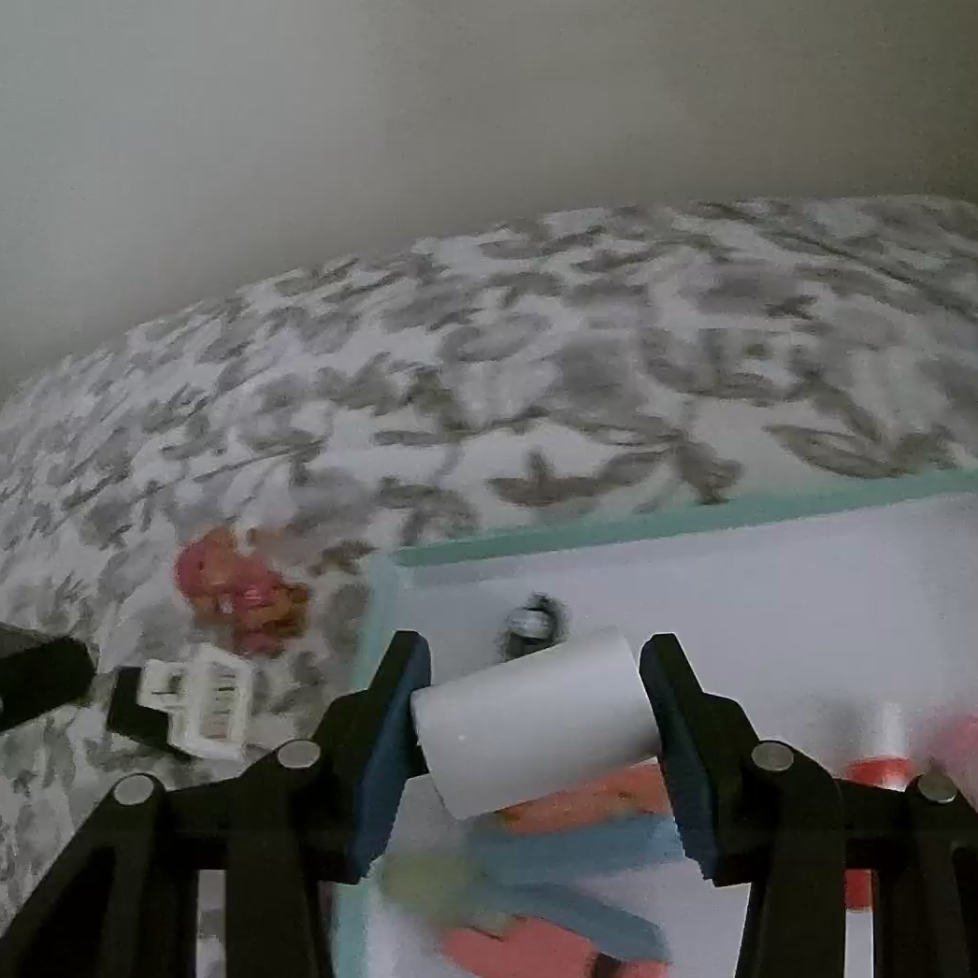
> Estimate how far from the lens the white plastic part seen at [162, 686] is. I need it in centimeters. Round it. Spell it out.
twenty-one centimetres
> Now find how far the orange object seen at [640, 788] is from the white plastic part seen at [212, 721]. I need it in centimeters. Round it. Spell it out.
eighteen centimetres
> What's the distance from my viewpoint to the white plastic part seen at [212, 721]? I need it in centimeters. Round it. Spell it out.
twenty-one centimetres
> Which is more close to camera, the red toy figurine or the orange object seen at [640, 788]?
the orange object
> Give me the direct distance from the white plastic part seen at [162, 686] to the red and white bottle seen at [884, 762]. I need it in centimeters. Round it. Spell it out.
twenty-eight centimetres
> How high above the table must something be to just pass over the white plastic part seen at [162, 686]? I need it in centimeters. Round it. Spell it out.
four centimetres
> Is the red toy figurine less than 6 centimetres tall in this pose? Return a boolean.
true
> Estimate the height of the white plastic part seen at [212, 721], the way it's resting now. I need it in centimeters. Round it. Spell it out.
four centimetres
